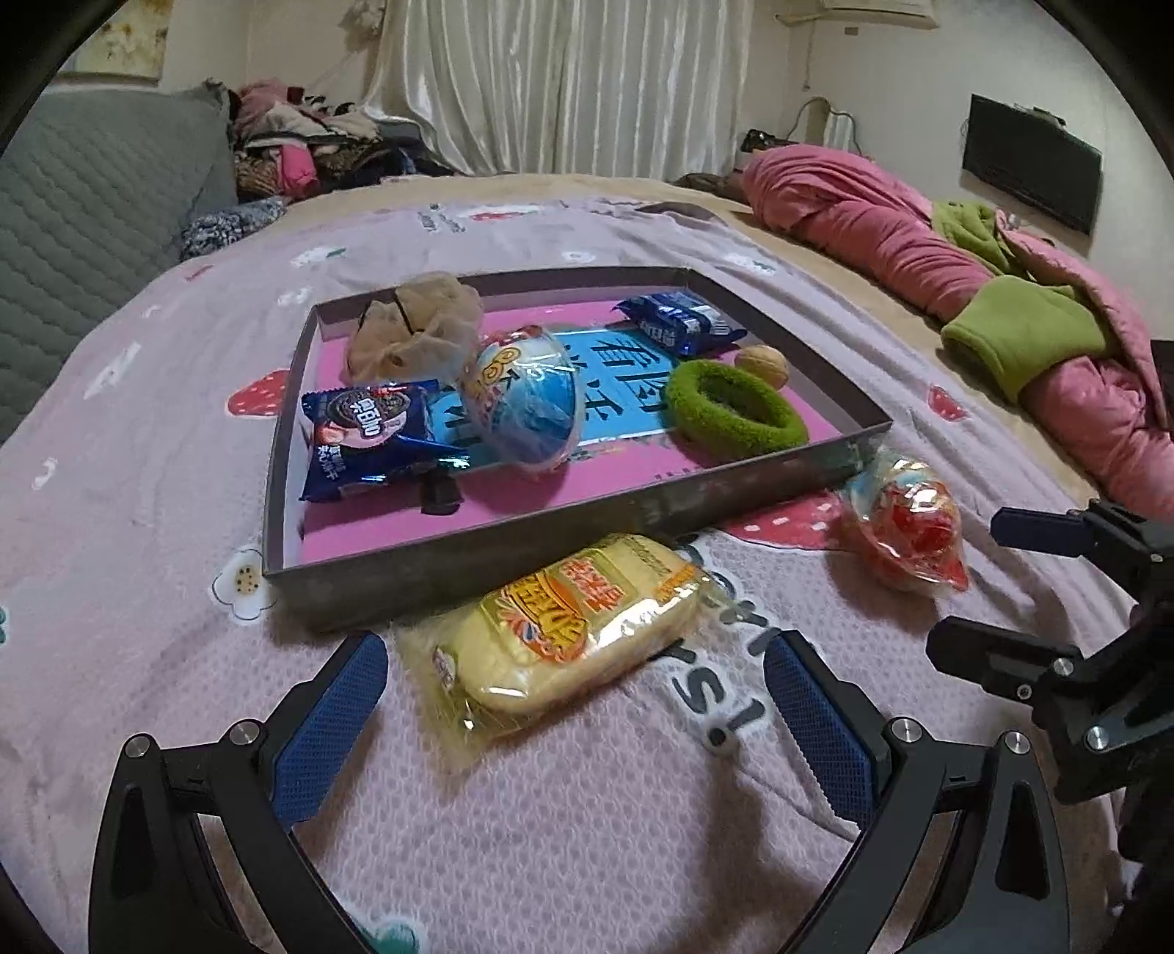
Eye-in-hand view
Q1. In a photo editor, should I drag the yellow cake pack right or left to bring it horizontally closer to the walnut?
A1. Right

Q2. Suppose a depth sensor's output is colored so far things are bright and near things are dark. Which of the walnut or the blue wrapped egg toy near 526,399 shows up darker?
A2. The blue wrapped egg toy

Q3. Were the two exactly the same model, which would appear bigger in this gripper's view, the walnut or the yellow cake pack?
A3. The yellow cake pack

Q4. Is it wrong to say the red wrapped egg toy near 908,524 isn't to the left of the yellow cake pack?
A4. No

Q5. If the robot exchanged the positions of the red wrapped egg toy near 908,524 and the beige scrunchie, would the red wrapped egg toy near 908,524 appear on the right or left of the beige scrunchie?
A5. Left

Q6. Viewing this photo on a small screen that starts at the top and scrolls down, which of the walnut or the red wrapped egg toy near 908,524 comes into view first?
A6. The walnut

